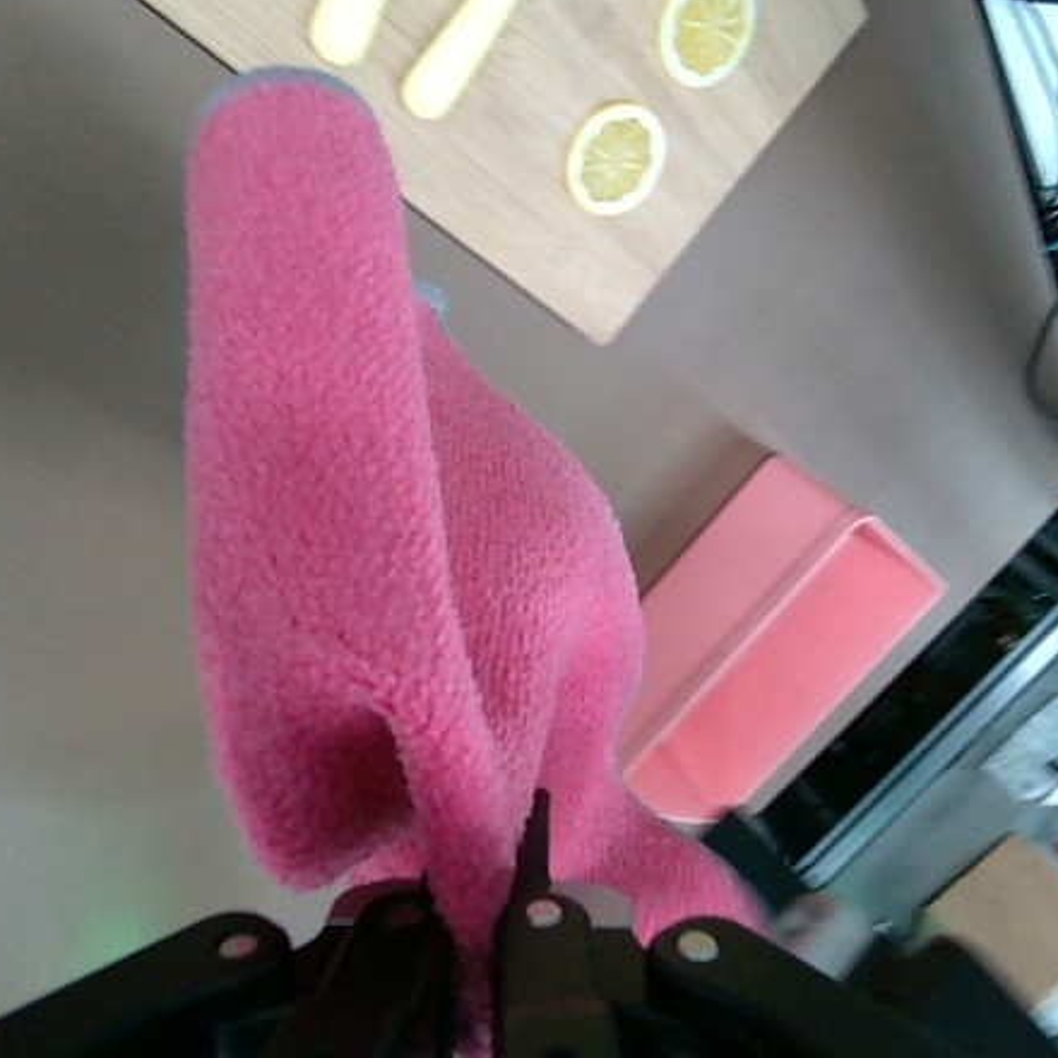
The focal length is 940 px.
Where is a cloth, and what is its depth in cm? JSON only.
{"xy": [381, 508], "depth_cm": 11.9}
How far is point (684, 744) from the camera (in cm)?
92.5
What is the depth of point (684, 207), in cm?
54.0
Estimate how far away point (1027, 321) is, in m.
0.866
